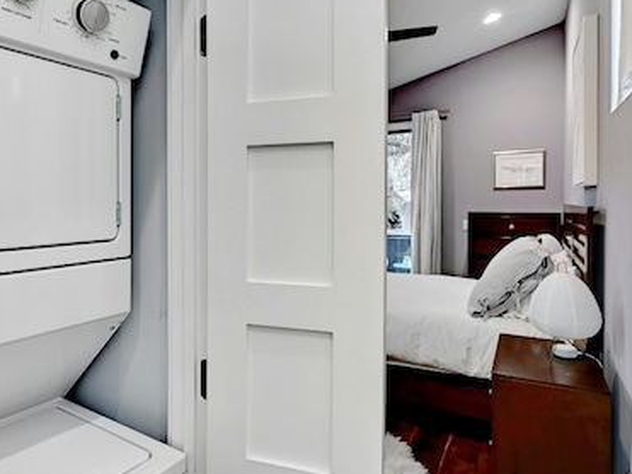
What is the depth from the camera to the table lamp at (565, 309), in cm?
181.2
